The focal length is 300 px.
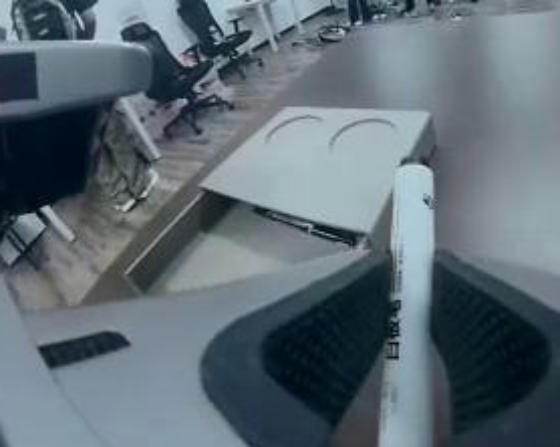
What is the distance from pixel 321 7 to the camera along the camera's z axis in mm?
4658

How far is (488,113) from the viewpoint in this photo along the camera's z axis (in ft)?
1.074

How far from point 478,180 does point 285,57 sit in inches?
144.48

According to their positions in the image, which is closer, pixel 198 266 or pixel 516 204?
pixel 516 204

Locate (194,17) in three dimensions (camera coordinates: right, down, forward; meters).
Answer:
(-1.174, -2.220, 3.173)

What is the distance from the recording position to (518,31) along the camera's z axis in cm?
43.4

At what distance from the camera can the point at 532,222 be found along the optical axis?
21.8cm

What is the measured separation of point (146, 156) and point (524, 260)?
2.932m

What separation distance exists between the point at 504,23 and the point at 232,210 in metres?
0.740

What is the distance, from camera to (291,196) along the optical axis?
0.319 meters

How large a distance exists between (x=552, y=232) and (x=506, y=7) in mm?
3931

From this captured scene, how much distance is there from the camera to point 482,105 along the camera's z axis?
0.345 m

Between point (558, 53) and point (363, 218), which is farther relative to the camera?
point (558, 53)

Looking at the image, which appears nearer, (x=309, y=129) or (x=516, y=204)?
(x=516, y=204)

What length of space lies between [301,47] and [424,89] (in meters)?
3.641

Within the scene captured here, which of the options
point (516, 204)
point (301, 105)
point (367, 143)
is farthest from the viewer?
point (301, 105)

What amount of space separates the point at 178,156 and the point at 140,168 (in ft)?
1.164

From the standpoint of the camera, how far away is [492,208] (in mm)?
250

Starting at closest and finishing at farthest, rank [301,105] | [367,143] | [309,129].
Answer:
1. [367,143]
2. [309,129]
3. [301,105]

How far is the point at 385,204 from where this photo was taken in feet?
0.847

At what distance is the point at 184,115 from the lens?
9.778 feet

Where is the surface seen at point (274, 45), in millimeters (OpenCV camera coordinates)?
(-212, -2285, 3712)

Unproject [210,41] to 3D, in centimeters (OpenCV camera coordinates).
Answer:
(-94.0, -197.1, 326.5)
